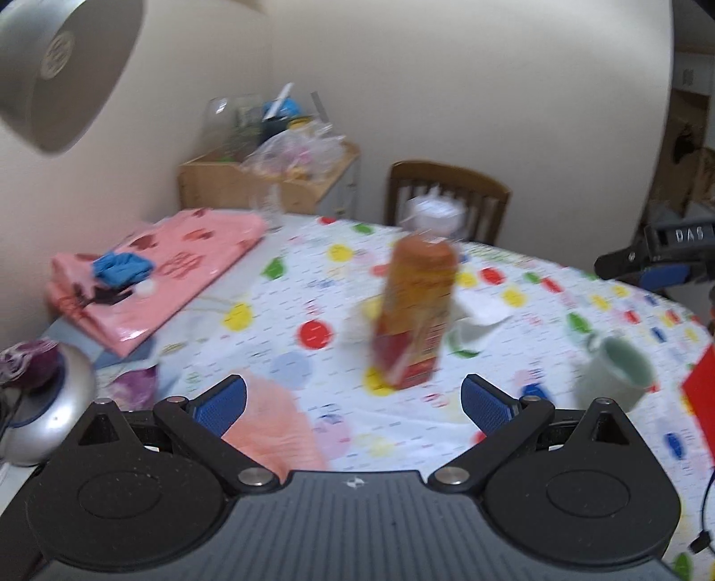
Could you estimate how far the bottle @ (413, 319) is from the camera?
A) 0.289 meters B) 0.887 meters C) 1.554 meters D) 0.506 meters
A) 0.289 meters
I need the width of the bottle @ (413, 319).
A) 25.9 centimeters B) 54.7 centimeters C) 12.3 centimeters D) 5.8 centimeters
D) 5.8 centimeters
